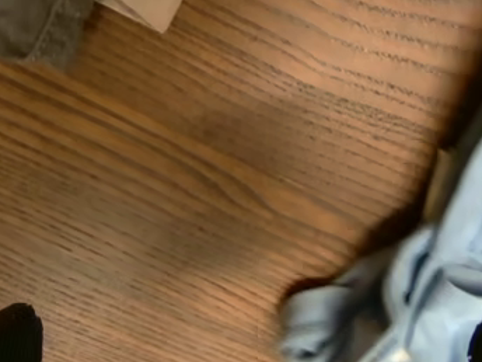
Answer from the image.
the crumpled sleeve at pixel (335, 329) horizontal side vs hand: right
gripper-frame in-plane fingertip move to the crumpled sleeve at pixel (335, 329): 36 mm right and 86 mm down
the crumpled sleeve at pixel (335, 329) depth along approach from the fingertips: 86 mm
